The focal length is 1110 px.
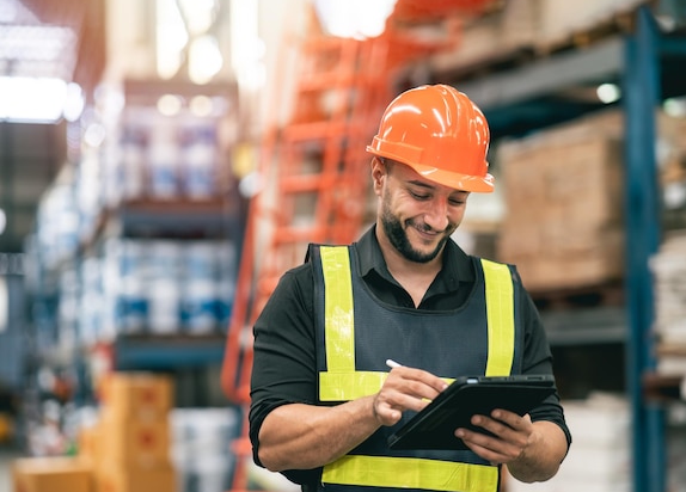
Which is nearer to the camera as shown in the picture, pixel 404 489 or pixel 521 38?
pixel 404 489

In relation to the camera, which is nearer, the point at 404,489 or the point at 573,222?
the point at 404,489

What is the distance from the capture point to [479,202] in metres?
6.19

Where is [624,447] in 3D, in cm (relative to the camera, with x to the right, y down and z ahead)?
(122, 87, 482)

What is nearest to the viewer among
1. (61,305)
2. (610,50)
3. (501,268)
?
(501,268)

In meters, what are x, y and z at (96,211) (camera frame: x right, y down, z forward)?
(-1.92, -0.26, 8.66)

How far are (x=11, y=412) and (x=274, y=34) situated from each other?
18256 mm

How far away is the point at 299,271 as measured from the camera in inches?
88.7

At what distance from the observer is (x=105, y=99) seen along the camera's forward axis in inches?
338

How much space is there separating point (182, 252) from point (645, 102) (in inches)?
148

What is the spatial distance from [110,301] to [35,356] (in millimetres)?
8927

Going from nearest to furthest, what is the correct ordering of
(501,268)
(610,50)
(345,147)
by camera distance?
(501,268)
(610,50)
(345,147)

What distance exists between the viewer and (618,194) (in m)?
4.95

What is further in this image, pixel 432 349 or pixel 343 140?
pixel 343 140

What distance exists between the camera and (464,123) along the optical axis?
91.8 inches

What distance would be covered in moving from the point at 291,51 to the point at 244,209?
5.10ft

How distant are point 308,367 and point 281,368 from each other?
0.20ft

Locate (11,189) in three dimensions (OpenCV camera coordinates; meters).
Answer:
(-7.67, -1.31, 25.81)

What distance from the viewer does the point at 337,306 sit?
2185 mm

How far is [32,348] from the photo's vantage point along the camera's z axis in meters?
16.6

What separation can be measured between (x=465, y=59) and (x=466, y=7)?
0.26 metres

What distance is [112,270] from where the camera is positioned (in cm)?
764

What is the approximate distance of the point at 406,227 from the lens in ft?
7.28
